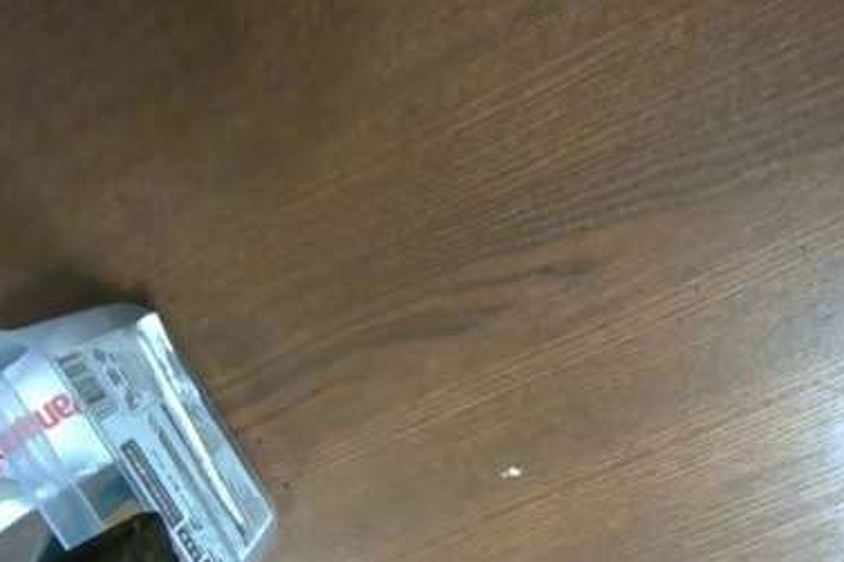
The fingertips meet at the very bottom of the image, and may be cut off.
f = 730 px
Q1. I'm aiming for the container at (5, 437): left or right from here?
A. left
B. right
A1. A

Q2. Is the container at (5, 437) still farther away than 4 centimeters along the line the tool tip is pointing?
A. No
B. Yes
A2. B

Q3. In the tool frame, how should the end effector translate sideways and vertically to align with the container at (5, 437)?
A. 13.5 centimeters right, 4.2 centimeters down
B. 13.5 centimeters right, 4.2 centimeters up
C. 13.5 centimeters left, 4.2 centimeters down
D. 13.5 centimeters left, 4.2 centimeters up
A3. C

